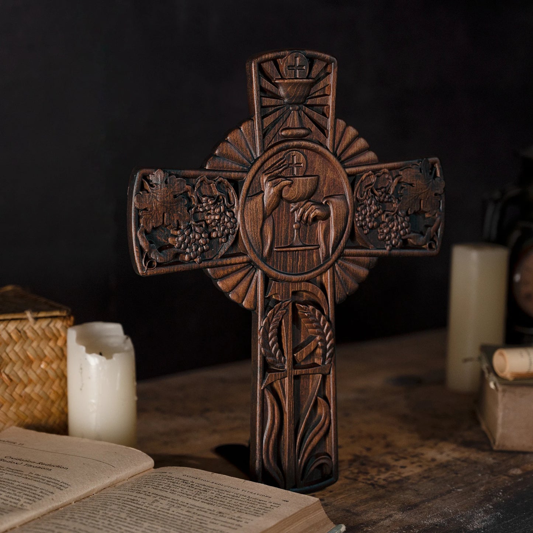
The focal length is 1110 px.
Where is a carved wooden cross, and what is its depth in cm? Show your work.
Pixel: (288, 244)
Edges: (288, 49), (288, 487)
Size in pixels = 487 − 49 = 438 px
Real size ≈ 29.1 cm
Depth = focal length × real size ÷ size in pixels = 1110 × 29.1 ÷ 438 = 73.7 cm
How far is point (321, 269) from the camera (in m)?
0.745
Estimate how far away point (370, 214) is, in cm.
76.7
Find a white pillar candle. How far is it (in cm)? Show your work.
Pixel: (475, 310)
Edges: (462, 391), (484, 243)
Size in pixels = √((484 − 462)² + (391 − 243)²) = 150 px
Real size ≈ 13.5 cm
Depth = focal length × real size ÷ size in pixels = 1110 × 13.5 ÷ 150 = 99.9 cm
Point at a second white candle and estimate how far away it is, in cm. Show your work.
Pixel: (101, 384)
Edges: (94, 322), (108, 441)
Size in pixels = √((108 − 94)² + (441 − 322)²) = 120 px
Real size ≈ 8.6 cm
Depth = focal length × real size ÷ size in pixels = 1110 × 8.6 ÷ 120 = 79.5 cm
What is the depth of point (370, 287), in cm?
120.6
